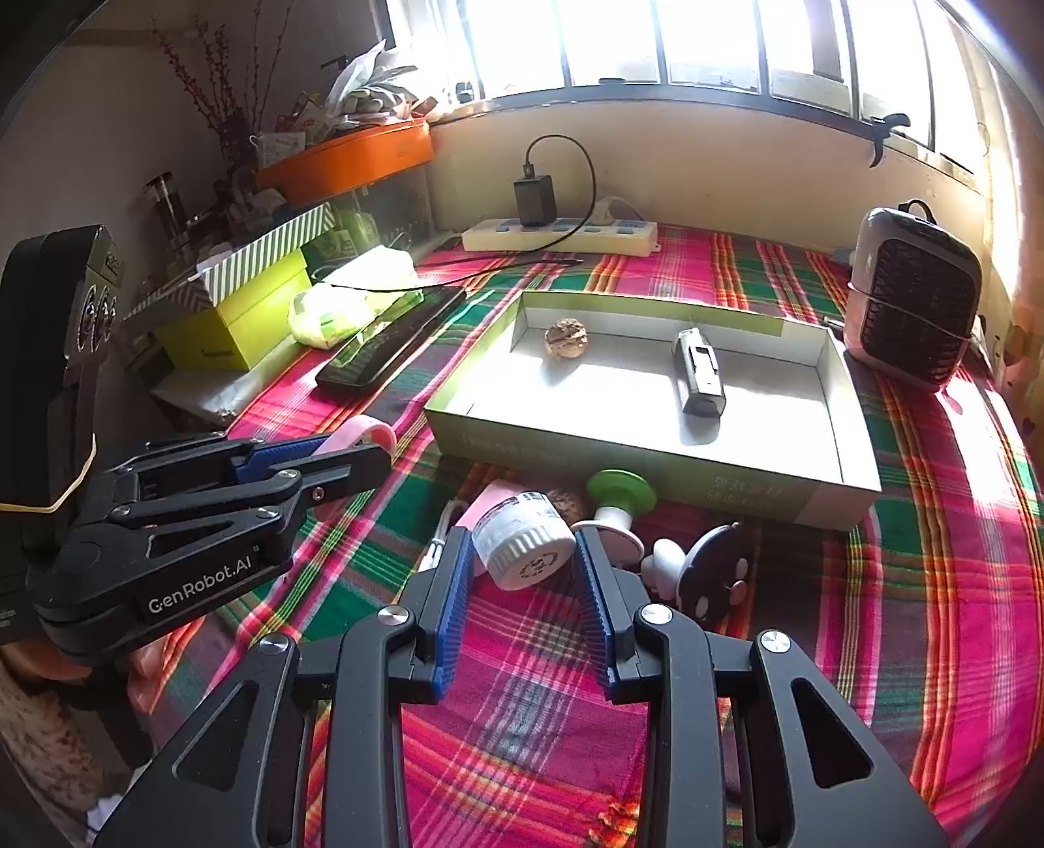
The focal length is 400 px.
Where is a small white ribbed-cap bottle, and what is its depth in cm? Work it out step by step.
Pixel: (524, 546)
Edge pixels: (484, 566), (559, 515)
Span in pixels = sqrt((559 - 484)^2 + (566 - 515)^2) = 91 px
Real span ≈ 2.6 cm
Distance from the camera = focal length * real span / span in pixels = 400 * 2.6 / 91 = 11.4 cm
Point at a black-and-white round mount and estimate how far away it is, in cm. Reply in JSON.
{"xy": [715, 575], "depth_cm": 13.8}
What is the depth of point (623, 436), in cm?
22.7
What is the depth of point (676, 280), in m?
0.367
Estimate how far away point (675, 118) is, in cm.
38.0
